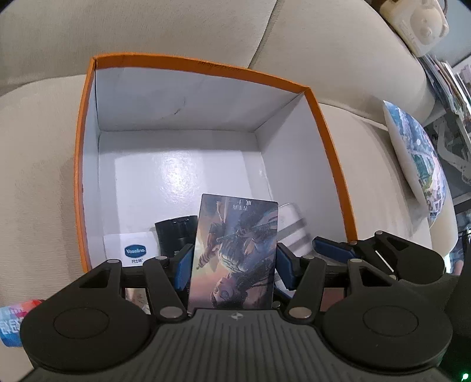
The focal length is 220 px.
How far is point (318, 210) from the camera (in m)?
0.225
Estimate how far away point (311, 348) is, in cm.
4.5
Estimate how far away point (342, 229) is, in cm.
20.0
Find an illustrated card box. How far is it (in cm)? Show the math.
Location: (236, 253)
Edges: (194, 252), (274, 260)
Apparent size = sqrt((274 - 194)^2 + (260 - 252)^2) = 80 px
True size ≈ 4.9 cm
Depth = focal length * true size / apparent size = 220 * 4.9 / 80 = 13.5 cm
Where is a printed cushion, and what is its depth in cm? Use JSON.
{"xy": [418, 158], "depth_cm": 40.0}
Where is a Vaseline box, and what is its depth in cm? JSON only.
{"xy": [132, 249], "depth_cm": 19.3}
